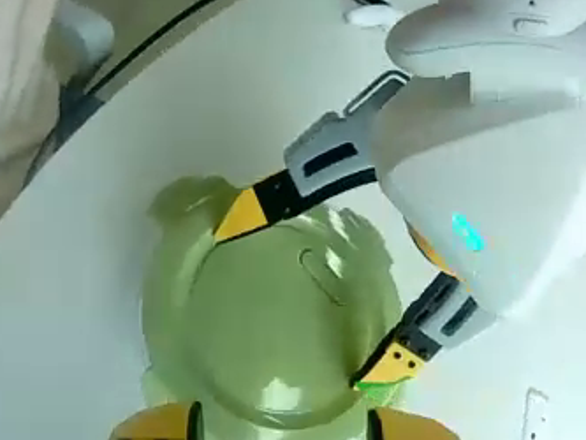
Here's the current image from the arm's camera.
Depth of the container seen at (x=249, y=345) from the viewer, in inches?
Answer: Approximately 7.6 inches
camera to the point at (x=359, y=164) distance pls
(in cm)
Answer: Approximately 15.5 centimetres
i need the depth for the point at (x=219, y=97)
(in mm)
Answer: Approximately 373 millimetres
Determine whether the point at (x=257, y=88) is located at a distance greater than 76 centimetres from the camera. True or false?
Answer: False
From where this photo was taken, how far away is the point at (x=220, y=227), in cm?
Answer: Approximately 20.2 centimetres
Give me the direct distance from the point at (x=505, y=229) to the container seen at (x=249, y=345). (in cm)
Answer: Approximately 15.5 centimetres
